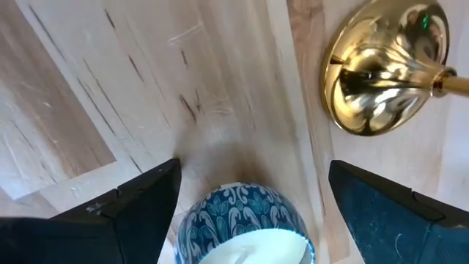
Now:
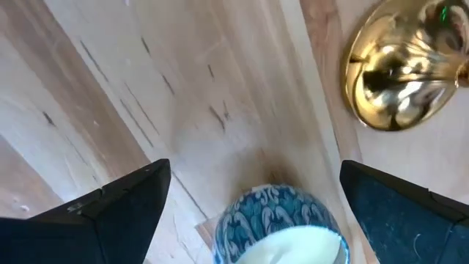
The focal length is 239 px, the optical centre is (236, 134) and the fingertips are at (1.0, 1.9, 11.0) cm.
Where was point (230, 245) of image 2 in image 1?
[192, 245]
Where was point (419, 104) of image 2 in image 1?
[392, 111]
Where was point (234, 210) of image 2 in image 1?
[200, 208]
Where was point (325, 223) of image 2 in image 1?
[293, 226]
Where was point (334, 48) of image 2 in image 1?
[316, 45]
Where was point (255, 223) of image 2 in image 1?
[220, 224]
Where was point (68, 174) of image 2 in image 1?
[10, 160]
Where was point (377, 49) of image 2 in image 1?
[357, 52]
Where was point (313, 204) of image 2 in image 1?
[282, 206]
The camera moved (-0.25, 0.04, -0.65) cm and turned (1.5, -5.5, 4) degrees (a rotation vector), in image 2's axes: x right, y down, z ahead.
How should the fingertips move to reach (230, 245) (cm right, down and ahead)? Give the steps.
Same point in image 1: (192, 245)
Lens distortion: small
Without the rotation = (192, 245) rotated by (-1.5, 5.5, -4) degrees = (223, 253)
Shift in y = 253 − 245 = 8 px, too small to triangulate
Depth by eye ≈ 9.5 cm
Right of the camera = (x − centre x) × depth / focal length = (230 − 236) × 9.5 / 239 = -0.2 cm
Down from the camera = (y − centre y) × depth / focal length = (245 − 134) × 9.5 / 239 = 4.4 cm
Offset = (right, down, depth) − fingertips = (-0.2, 4.4, 9.5) − (1.0, 1.9, 11.0) = (-1.2, 2.5, -1.5) cm
Between the fingers? no
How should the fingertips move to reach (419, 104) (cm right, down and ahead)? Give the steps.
Same point in image 1: (392, 111)
Lens distortion: small
Without the rotation = (392, 111) rotated by (-1.5, 5.5, -4) degrees = (425, 103)
Shift in x = 425 − 419 = 6 px, too small to triangulate
Depth by eye ≈ 10.9 cm
Right of the camera ≈ 8.5 cm
Down from the camera ≈ -1.4 cm
Offset = (right, down, depth) − fingertips = (8.5, -1.4, 10.9) − (1.0, 1.9, 11.0) = (7.5, -3.3, -0.1) cm
Between the fingers? no
